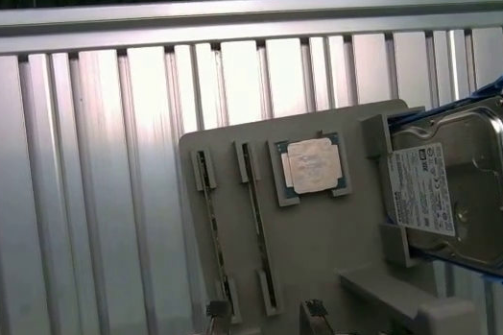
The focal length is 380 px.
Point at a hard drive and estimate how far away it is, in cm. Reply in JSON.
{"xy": [475, 215], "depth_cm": 22.2}
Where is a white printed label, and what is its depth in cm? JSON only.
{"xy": [418, 177], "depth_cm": 27.4}
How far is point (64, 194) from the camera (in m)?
0.315
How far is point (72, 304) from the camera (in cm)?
31.6
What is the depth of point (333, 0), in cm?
33.8
